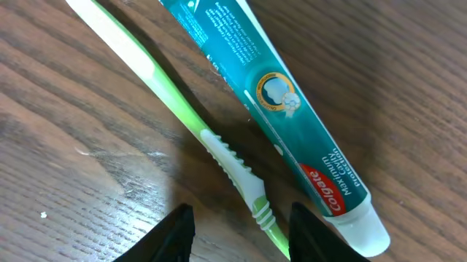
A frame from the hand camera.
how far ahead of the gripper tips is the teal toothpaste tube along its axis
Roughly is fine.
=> 4cm or so.
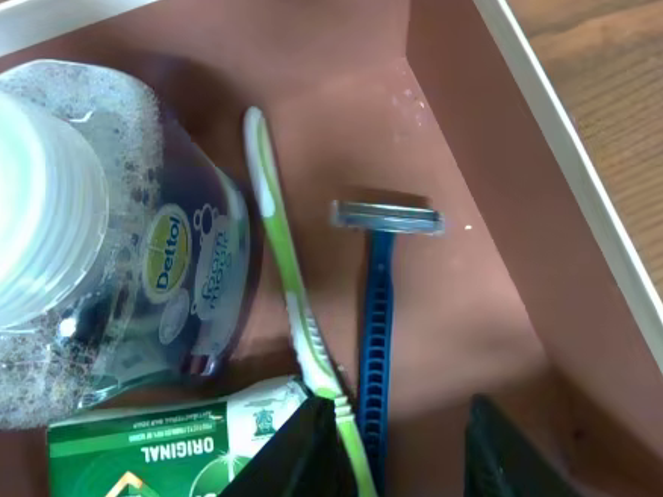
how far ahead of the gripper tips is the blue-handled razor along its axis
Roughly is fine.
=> 11cm or so.
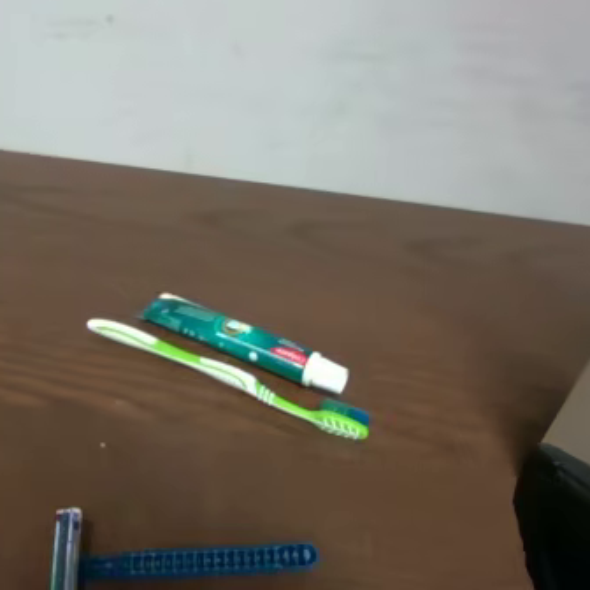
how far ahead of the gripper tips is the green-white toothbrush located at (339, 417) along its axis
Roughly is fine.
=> 19cm or so.
